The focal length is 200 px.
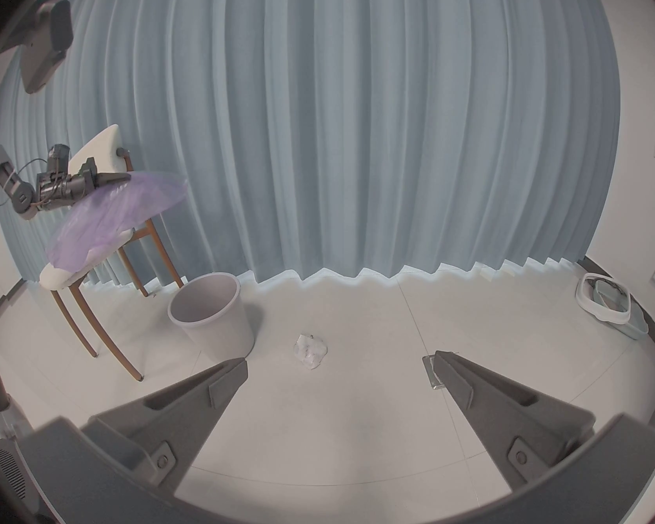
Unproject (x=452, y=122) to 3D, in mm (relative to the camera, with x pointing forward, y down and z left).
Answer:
(551, -493, -431)

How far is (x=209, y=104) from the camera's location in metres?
0.579

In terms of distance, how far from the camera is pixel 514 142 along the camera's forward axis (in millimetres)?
533

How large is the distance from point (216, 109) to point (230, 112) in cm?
14.6

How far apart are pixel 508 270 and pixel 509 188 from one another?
0.503 metres

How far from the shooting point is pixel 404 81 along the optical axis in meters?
0.488

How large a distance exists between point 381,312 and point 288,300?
1.264 feet

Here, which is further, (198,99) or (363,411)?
(198,99)

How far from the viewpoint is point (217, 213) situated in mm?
790

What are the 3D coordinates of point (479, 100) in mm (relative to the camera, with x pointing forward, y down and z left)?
(487, -583, -532)

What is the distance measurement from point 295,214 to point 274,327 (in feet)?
1.399

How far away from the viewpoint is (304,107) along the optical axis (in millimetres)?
573

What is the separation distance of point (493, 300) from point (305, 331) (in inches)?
32.28

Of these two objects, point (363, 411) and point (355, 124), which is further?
point (355, 124)

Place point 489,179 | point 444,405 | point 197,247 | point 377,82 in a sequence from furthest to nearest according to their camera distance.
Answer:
point 197,247 → point 489,179 → point 377,82 → point 444,405

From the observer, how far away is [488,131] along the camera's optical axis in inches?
21.43

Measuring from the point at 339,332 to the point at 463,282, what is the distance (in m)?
0.646

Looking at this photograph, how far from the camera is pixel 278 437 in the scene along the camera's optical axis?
16.37 inches

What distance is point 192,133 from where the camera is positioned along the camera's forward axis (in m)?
0.594

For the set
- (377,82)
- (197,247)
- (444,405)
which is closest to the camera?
(444,405)

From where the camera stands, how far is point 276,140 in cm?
66.2

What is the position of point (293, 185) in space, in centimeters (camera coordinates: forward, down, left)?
(68.2, -26.4, 12.0)

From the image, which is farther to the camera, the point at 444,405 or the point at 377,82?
the point at 377,82
